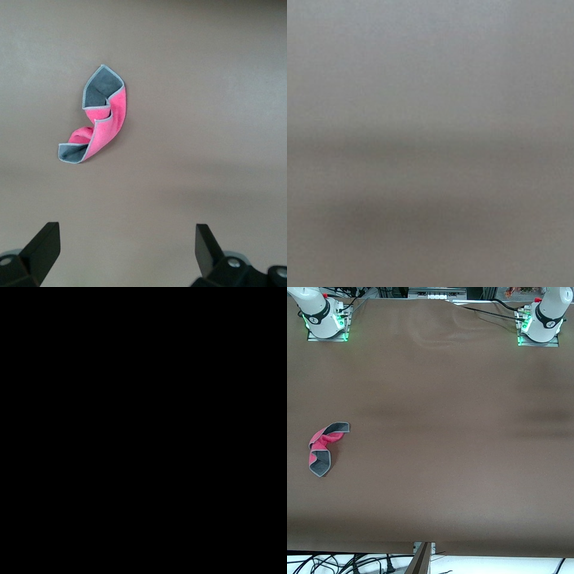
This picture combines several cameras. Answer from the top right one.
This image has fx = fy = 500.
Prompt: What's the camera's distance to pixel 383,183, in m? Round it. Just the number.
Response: 0.58

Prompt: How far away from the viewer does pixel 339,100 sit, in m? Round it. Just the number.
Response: 0.56

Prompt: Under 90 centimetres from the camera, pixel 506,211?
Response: yep

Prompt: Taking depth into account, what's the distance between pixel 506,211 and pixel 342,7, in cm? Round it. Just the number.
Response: 30

